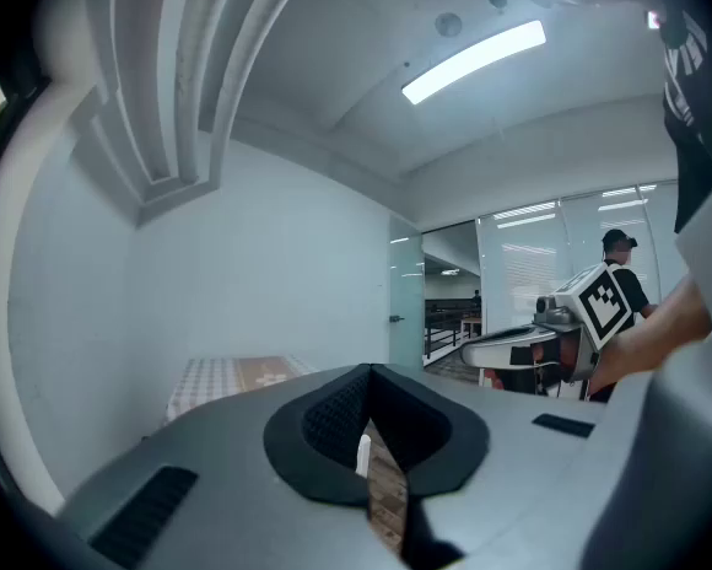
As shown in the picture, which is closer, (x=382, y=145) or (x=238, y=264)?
(x=238, y=264)

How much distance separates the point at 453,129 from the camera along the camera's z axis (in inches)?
71.07

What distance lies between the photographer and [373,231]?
88.67 inches

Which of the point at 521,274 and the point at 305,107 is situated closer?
the point at 305,107

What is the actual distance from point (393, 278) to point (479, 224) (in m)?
1.41

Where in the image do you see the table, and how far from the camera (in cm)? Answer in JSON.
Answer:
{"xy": [239, 377], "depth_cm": 88.7}

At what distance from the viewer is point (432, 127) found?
1839mm

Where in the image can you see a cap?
(618, 236)

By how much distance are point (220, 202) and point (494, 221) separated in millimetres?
2968

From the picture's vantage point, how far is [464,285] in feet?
13.44

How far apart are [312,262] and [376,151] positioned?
2094 mm

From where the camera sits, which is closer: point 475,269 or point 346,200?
point 346,200

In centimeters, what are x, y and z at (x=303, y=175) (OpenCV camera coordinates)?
(-53.8, -109.4, 165.5)

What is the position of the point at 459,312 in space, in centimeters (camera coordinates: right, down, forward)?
(247.6, 69.1, 404.9)

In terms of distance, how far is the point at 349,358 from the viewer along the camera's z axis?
1873 mm

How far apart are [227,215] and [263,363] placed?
1.12 metres

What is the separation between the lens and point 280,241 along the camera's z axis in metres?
1.51

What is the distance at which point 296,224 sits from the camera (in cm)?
160.6

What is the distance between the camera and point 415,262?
273.4 centimetres
